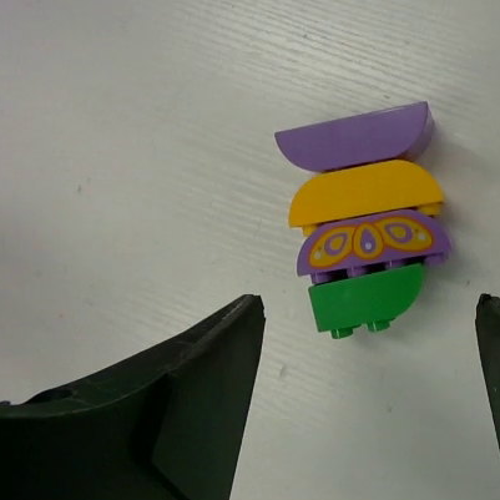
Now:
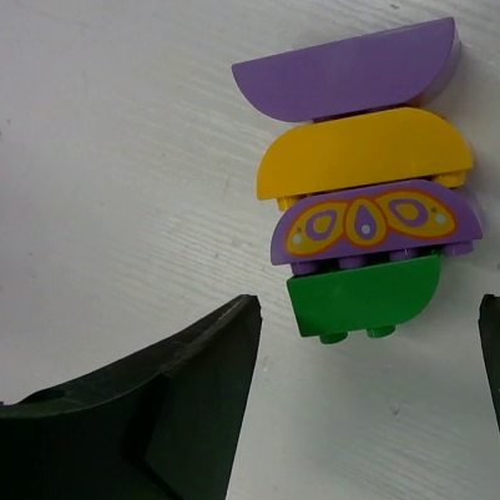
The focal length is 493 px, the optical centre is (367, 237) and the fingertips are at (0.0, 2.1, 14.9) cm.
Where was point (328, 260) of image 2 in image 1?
[339, 271]
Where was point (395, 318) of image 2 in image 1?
[390, 313]
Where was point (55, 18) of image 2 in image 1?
[136, 104]
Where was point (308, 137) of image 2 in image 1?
[327, 181]
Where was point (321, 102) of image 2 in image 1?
[336, 157]
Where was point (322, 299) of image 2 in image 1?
[334, 301]
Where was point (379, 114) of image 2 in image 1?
[377, 164]
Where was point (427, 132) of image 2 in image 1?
[410, 175]
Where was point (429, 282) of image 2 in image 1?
[414, 284]
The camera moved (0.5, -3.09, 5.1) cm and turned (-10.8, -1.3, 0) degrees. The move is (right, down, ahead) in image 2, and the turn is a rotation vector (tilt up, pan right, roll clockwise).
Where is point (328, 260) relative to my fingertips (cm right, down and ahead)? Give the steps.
In image 1: (339, 271)
Lens distortion: small
Corrected for the turn = (339, 271) rotated by (10.8, 1.3, 0) degrees = (350, 178)
Shift in y = 178 − 260 = -82 px
Pixels from centre = 178 − 237 = -59 px
Depth = (focal length × move down − pixels from centre × move ahead) ÷ shift = (493 × (-3.09) − (-59) × 5.1) ÷ (-82) = (-1523.37 − (-300.9)) ÷ (-82) = -1222.47 ÷ (-82) = 14.9 cm
Right of the camera = (x − centre x) × depth ÷ focal length = (328 − 367) × 14.9 ÷ 493 = -1.2 cm
Down from the camera = (y − centre y) × depth ÷ focal length = (260 − 237) × 14.9 ÷ 493 = 0.7 cm
Offset = (right, down, depth) − fingertips = (-1.2, 0.7, 14.9) − (0.0, 2.1, 14.9) = (-1.2, -1.4, 0.0) cm
Is that point where the fingertips would close? maybe
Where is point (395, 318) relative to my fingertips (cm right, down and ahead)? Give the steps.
In image 1: (390, 313)
Lens distortion: small
Corrected for the turn = (390, 313) rotated by (10.8, 1.3, 0) degrees = (401, 220)
Shift in y = 220 − 318 = -98 px
Pixels from centre = 220 − 237 = -17 px
Depth = (focal length × move down − pixels from centre × move ahead) ÷ shift = (493 × (-3.09) − (-17) × 5.1) ÷ (-98) = (-1523.37 − (-86.7)) ÷ (-98) = -1436.67 ÷ (-98) = 14.7 cm
Right of the camera = (x − centre x) × depth ÷ focal length = (395 − 367) × 14.7 ÷ 493 = 0.8 cm
Down from the camera = (y − centre y) × depth ÷ focal length = (318 − 237) × 14.7 ÷ 493 = 2.4 cm
Offset = (right, down, depth) − fingertips = (0.8, 2.4, 14.7) − (0.0, 2.1, 14.9) = (0.8, 0.3, -0.2) cm
Is that point where the fingertips would close? yes
